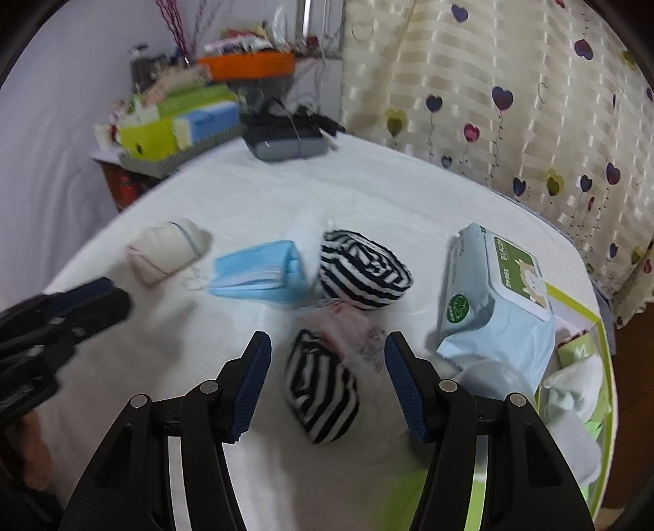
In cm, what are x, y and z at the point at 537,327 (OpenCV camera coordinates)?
(15.2, 3.8, 12.9)

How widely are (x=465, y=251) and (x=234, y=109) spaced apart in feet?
1.717

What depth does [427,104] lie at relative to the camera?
0.457 metres

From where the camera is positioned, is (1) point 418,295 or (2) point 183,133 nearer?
(1) point 418,295

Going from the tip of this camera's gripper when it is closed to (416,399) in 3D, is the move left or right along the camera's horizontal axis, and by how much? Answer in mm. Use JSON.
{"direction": "right", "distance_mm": 29}

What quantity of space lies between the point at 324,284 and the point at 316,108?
0.683 meters

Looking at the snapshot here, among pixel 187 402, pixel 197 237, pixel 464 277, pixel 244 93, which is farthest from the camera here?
pixel 244 93

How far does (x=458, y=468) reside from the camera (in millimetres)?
40

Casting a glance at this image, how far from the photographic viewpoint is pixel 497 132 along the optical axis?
456 mm

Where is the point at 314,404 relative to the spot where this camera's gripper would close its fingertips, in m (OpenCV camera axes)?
(-0.008, 0.041, 0.006)

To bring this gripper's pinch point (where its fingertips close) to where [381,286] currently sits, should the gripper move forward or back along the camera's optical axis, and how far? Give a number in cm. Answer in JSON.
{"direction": "forward", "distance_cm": 6.1}

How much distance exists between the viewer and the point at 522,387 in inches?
4.13

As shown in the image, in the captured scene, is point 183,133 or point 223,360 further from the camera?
point 183,133

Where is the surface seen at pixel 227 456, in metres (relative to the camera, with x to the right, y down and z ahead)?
(-0.063, 0.119, 0.123)

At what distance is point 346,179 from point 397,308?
22.3 cm

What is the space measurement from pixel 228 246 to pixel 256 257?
0.091 meters

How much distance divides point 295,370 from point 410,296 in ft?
0.417

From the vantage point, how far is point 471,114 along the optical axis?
0.447 meters

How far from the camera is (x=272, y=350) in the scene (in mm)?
179

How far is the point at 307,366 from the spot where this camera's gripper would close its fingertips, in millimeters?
30

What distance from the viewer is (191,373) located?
0.158 meters

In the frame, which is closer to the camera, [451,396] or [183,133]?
[451,396]

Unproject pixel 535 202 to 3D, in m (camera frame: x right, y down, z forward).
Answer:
(0.579, -0.197, 0.492)

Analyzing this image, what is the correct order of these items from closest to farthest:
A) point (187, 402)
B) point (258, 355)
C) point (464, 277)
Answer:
point (187, 402) → point (258, 355) → point (464, 277)

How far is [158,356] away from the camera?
16.2 centimetres

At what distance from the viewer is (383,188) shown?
345 millimetres

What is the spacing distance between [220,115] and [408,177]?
0.395 metres
